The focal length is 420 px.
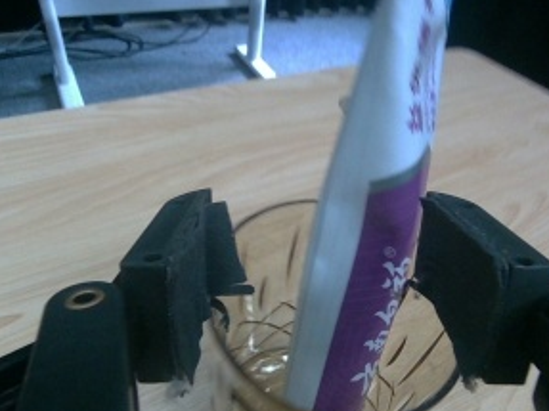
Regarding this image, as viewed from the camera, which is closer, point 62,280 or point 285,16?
point 62,280

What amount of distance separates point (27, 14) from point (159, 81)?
675 mm

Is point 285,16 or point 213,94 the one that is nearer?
point 213,94

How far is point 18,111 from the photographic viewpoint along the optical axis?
1.39m

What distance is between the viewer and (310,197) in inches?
11.87

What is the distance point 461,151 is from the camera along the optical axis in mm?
369

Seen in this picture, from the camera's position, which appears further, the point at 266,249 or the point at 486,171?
the point at 486,171

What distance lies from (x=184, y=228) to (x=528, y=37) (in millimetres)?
1155

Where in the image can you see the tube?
(372, 268)

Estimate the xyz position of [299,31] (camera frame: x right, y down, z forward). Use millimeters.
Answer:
(127, -890, 2130)

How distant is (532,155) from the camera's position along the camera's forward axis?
379 mm

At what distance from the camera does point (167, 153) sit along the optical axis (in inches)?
12.68

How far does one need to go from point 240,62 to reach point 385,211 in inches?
71.90

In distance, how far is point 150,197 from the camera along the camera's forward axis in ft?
0.93

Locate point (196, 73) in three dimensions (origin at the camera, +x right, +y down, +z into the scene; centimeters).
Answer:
(-31.8, -53.4, 169.1)

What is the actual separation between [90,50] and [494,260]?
1.96 meters

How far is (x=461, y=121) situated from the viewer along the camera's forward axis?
1.343ft

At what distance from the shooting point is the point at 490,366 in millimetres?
77
